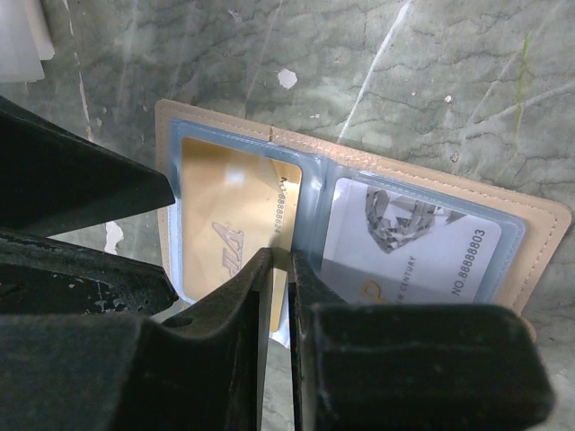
L/R offset to the white credit card at (398,249):
right: 3.9 cm
